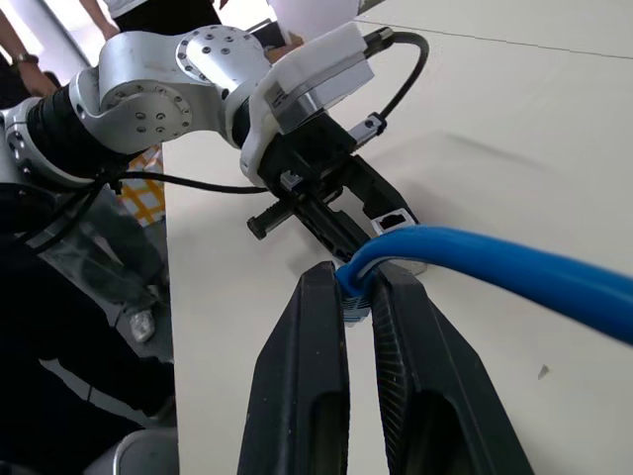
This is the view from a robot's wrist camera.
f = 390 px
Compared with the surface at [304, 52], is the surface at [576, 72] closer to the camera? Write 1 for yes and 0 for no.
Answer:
0
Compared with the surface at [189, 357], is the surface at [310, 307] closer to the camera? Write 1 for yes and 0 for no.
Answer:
1
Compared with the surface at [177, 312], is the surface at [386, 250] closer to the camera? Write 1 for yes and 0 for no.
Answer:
1
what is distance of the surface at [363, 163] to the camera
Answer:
It's 23.1 cm away.
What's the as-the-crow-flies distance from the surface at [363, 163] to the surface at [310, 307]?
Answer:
About 17.0 cm, straight-line.
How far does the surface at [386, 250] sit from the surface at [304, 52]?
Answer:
Close to 12.1 cm.
